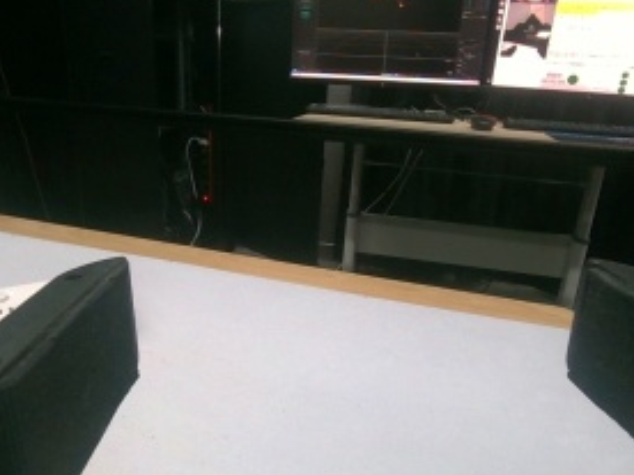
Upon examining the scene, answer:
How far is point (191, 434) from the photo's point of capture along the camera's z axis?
0.876ft

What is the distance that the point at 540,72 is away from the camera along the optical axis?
1647 mm

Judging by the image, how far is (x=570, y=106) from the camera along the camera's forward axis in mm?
1897

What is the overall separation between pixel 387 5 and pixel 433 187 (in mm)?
949

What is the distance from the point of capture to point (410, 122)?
58.14 inches

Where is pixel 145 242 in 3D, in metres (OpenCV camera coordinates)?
(-0.213, 0.006, 0.612)

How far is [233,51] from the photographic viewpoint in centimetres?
226.4

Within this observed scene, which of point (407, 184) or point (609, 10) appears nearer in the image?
point (609, 10)

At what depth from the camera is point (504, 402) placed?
0.319 meters

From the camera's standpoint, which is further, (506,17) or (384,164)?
(384,164)

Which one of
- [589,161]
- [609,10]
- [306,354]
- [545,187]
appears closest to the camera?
[306,354]

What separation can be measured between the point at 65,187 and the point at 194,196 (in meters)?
0.661

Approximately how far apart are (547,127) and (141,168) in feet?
4.269

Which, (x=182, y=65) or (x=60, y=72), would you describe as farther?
(x=182, y=65)

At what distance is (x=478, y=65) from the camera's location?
170.0 centimetres

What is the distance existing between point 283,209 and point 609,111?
4.440 feet

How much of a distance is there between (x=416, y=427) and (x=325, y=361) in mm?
83

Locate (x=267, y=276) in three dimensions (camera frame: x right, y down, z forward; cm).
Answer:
(-5.2, 4.1, 52.1)

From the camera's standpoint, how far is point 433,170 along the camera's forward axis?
2383 millimetres

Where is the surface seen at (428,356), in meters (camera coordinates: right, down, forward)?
(0.081, 0.088, 0.368)

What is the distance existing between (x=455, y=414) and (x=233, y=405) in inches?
5.32

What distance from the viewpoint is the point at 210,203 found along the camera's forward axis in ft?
7.669

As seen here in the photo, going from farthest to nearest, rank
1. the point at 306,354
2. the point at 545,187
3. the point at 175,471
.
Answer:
1. the point at 545,187
2. the point at 306,354
3. the point at 175,471
